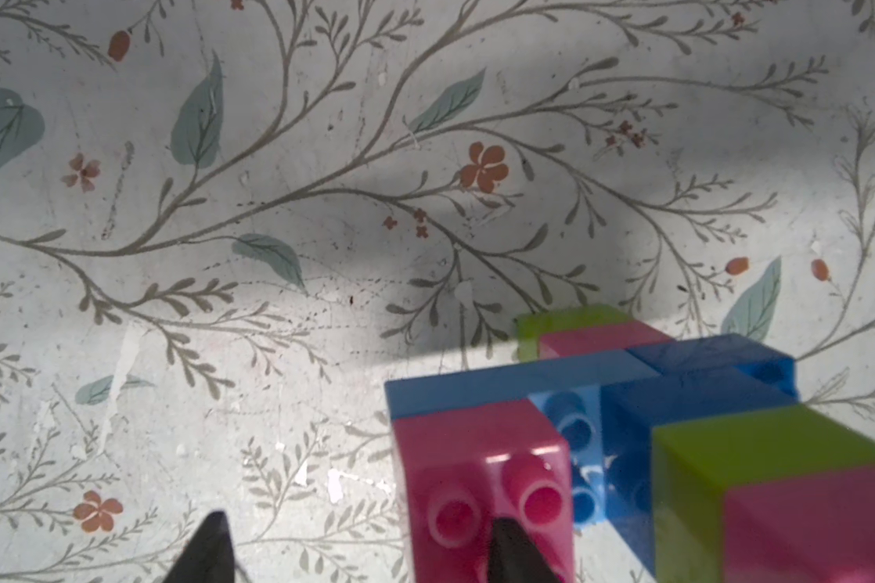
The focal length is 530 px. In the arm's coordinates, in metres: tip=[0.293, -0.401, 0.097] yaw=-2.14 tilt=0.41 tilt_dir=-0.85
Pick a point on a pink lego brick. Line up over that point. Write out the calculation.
Pink lego brick: pixel (484, 459)
Spot straight below the gripper: (349, 392)
Error right in the image ≈ 0.020 m
Error up in the image ≈ 0.013 m (measured in the arm's xy plane; from this camera angle, the point appears below the landing spot)
Image right, in the arm's axes = (cos(yaw), sin(yaw)) = (cos(-2.14), sin(-2.14)) = (-0.539, -0.842)
Image up, in the arm's axes = (-sin(yaw), cos(yaw)) = (0.842, -0.539)
Move = error right × image right + error up × image up = 0.020 × (-0.539, -0.842) + 0.013 × (0.842, -0.539) = (0.000, -0.024) m
Target = tip + move = (0.293, -0.401) + (0.000, -0.024) = (0.293, -0.425) m
Distance to move = √(0.000² + (-0.024)²) = 0.024 m
Lined up before the move (within 0.02 m)? 0.024 ≥ 0.02, so no
